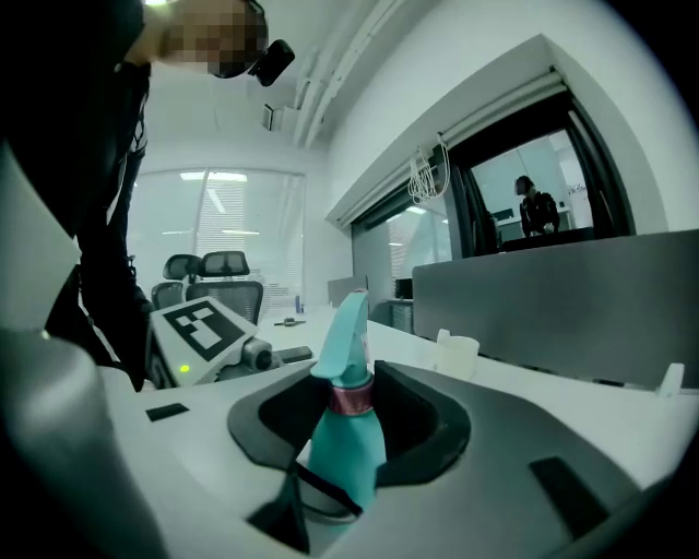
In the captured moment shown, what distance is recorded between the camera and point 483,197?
0.85 meters

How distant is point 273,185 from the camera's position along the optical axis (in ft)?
5.42

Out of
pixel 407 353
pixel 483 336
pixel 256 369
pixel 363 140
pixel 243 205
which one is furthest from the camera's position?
pixel 243 205

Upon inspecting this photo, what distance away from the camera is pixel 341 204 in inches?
60.99

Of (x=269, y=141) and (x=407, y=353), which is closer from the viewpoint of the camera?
(x=407, y=353)

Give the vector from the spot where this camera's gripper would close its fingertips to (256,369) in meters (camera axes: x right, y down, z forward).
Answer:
(-0.071, 0.020, 0.009)

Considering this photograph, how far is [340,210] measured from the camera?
65.54 inches

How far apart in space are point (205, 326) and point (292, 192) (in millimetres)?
2035

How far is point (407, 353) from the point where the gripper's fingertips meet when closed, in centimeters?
39.8

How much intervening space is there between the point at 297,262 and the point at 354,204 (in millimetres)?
864

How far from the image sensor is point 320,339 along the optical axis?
24.12 inches

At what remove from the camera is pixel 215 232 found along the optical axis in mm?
1423

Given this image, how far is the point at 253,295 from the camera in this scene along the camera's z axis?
39.59 inches

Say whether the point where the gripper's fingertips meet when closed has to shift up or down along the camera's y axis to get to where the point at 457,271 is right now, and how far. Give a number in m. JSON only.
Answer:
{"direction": "up", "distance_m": 0.078}

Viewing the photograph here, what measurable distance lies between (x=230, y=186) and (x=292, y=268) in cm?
119.7

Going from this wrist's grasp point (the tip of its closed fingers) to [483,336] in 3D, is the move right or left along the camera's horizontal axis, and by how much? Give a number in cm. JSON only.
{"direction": "right", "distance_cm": 32.4}

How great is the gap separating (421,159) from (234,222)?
1.81 metres

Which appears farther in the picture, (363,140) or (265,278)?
(265,278)

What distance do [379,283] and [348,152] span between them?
1.48m

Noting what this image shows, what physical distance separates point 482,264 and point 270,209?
1952 mm

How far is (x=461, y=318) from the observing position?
382 mm

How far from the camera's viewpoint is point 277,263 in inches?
66.70

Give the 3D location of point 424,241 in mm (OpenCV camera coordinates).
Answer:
(703, -377, 1490)

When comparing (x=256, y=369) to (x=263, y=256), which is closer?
(x=256, y=369)

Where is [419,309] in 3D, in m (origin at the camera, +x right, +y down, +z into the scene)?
(0.230, 0.096, 0.524)

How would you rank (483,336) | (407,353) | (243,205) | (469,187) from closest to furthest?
(483,336)
(407,353)
(469,187)
(243,205)

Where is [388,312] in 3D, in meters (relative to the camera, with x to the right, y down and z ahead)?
(0.475, 0.410, 2.069)
